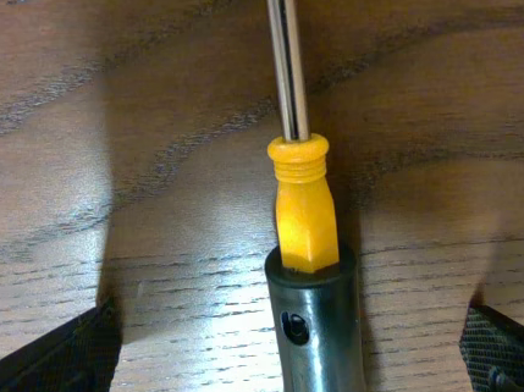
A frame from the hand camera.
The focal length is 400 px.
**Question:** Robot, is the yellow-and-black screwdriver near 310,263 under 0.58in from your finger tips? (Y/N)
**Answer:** N.

